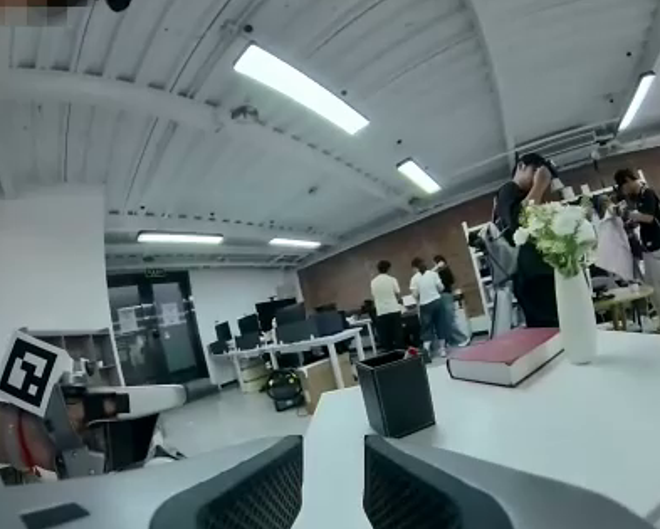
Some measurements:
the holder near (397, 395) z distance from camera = 0.33 m
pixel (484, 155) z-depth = 3.65 m
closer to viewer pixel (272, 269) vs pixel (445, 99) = pixel (445, 99)
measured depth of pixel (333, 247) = 5.47 m
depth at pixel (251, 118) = 1.77 m
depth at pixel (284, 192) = 3.74 m
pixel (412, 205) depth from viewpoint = 4.78 m
